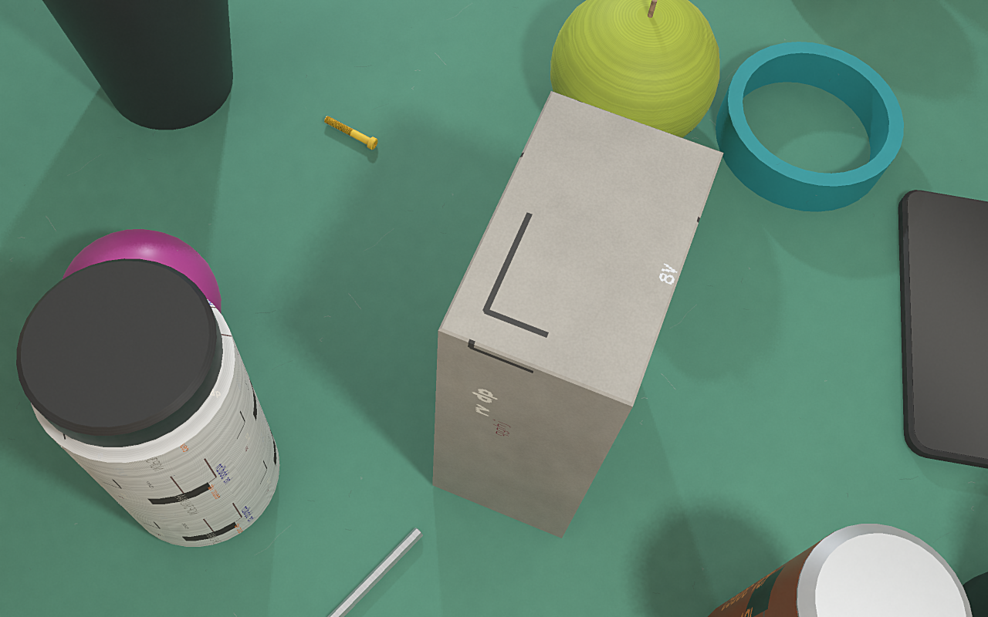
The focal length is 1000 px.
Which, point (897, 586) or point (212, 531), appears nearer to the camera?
point (897, 586)

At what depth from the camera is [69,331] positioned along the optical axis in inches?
12.12

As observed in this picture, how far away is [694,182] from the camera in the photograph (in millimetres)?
322

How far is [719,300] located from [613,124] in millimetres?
184

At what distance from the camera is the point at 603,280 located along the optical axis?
0.304 meters

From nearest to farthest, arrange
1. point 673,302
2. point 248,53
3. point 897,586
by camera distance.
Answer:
point 897,586, point 673,302, point 248,53

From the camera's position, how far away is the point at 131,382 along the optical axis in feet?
0.990

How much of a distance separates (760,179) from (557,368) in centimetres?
26.1

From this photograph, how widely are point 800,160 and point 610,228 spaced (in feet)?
0.842

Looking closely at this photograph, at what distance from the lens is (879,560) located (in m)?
0.301

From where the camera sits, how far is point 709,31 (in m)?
0.479

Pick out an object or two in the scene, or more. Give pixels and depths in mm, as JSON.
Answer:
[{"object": "jar", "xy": [150, 399], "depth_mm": 300}, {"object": "box", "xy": [563, 309], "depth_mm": 298}]

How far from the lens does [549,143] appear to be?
324 millimetres

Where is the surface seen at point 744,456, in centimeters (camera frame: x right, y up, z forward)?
(11.4, -6.7, 45.5)

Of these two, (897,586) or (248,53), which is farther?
(248,53)

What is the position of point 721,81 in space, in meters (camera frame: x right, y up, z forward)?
(0.125, 0.125, 0.549)

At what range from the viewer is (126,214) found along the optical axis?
1.604ft

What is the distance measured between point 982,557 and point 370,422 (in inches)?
10.91
